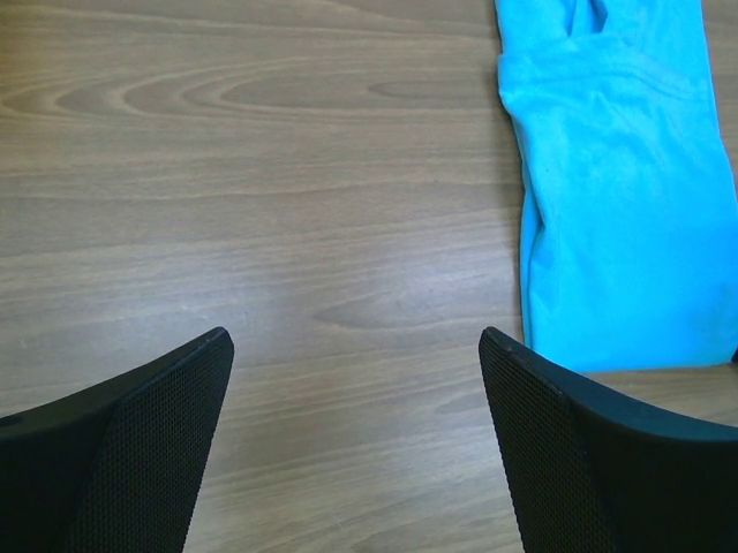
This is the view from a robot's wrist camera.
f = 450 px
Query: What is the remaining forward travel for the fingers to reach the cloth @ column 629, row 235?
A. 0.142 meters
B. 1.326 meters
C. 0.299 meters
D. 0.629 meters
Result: A.
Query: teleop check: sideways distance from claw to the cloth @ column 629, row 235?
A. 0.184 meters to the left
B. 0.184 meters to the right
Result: B.
